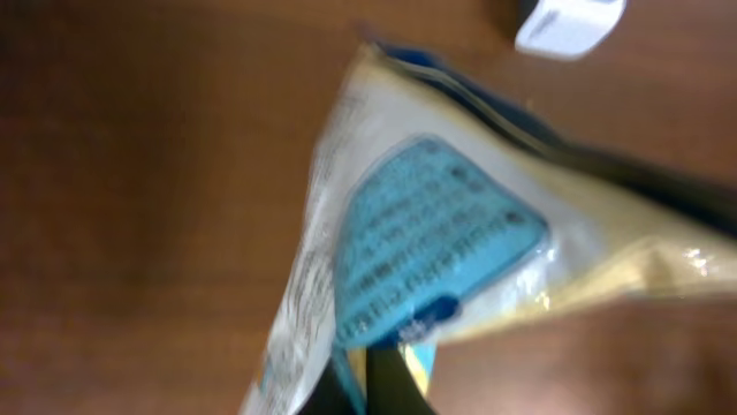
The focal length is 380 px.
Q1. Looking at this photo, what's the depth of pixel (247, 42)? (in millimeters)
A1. 343 millimeters.

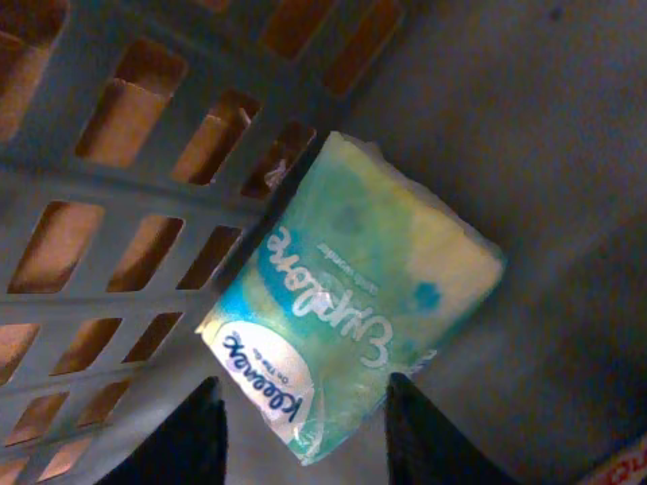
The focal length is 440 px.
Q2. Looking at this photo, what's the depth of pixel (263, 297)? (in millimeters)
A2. 128 millimeters.

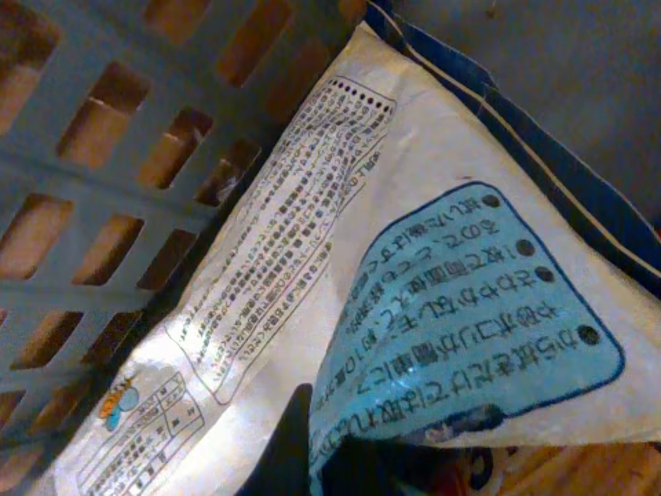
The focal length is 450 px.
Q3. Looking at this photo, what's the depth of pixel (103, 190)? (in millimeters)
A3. 124 millimeters.

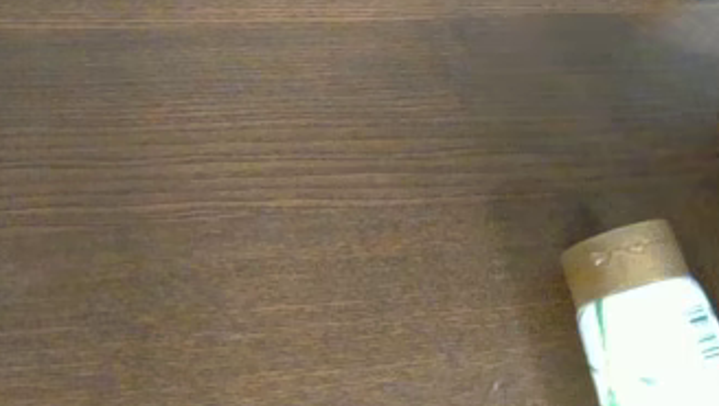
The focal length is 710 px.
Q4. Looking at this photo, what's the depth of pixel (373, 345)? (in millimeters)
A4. 312 millimeters.

